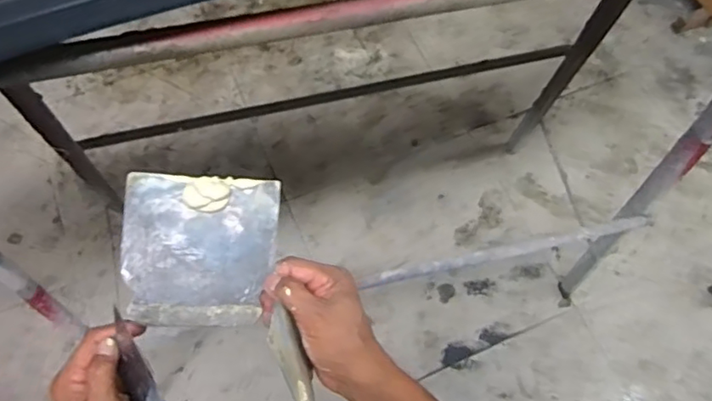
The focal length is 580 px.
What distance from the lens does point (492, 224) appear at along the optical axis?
166.6 cm

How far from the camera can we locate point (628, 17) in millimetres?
2004

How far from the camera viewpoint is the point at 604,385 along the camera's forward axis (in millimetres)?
1470

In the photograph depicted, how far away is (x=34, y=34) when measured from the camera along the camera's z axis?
0.469m

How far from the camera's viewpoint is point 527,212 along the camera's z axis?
65.44 inches

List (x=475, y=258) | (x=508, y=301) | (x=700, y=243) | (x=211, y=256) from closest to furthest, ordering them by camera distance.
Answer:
(x=211, y=256), (x=475, y=258), (x=508, y=301), (x=700, y=243)

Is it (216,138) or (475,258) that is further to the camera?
(216,138)

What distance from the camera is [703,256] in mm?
1711

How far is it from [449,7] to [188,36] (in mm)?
244

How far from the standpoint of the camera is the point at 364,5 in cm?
54.0

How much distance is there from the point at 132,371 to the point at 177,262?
92 mm

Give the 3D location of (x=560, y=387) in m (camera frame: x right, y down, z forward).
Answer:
(0.513, 0.470, 1.460)

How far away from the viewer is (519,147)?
69.58 inches

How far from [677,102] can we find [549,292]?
79.2 centimetres

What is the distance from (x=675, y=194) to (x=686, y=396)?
630mm

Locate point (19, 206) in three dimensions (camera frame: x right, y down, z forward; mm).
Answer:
(-939, 15, 1625)

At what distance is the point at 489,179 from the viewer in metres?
1.703

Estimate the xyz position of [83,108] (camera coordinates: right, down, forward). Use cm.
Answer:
(-86.0, -29.1, 183.7)

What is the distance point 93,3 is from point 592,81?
1686 mm

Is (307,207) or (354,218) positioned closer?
(354,218)

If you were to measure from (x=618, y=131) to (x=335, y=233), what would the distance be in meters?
0.922

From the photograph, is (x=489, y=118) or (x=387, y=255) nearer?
(x=387, y=255)

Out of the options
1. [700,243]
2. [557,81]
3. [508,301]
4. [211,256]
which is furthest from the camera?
[700,243]
